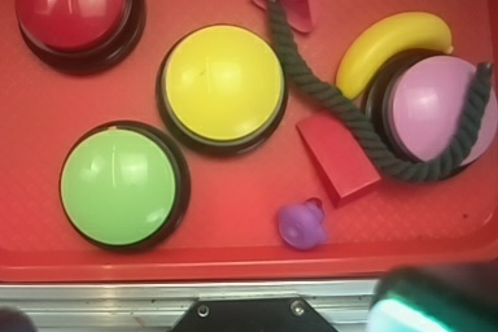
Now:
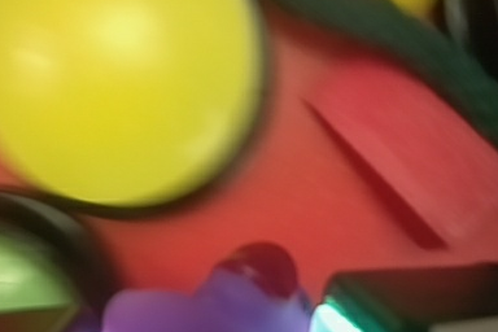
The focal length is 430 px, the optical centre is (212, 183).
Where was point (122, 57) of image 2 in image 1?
[233, 86]
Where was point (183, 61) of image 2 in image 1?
[255, 93]
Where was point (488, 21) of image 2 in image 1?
[378, 110]
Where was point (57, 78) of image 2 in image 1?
[207, 86]
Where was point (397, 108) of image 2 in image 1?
[335, 138]
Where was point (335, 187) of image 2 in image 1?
[301, 168]
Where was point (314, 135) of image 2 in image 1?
[297, 142]
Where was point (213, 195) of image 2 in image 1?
[246, 157]
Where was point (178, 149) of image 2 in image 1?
[243, 125]
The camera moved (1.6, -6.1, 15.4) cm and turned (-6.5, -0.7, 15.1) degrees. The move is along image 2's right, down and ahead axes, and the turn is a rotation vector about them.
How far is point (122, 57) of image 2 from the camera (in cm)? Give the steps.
Same point in image 1: (233, 86)
Lens distortion: small
With the camera's turn undone = (233, 86) rotated by (6.5, 0.7, -15.1) degrees = (206, 31)
Shift in x = 206 - 122 = 84 px
Pixels from centre = 206 - 212 = -6 px
Depth = (focal length · move right - pixels from centre · move ahead) / shift = (430 · 1.6 - (-6) · 15.4) / 84 = (688 - (-92.4)) / 84 = 780.4 / 84 = 9.3 cm
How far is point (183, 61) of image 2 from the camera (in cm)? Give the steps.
Same point in image 1: (255, 93)
Lens distortion: small
With the camera's turn undone = (255, 93) rotated by (6.5, 0.7, -15.1) degrees = (229, 32)
Shift in x = 229 - 183 = 46 px
Pixels from centre = 229 - 212 = 17 px
Depth = (focal length · move right - pixels from centre · move ahead) / shift = (430 · 1.6 - 17 · 15.4) / 46 = (688 - 261.8) / 46 = 426.2 / 46 = 9.3 cm
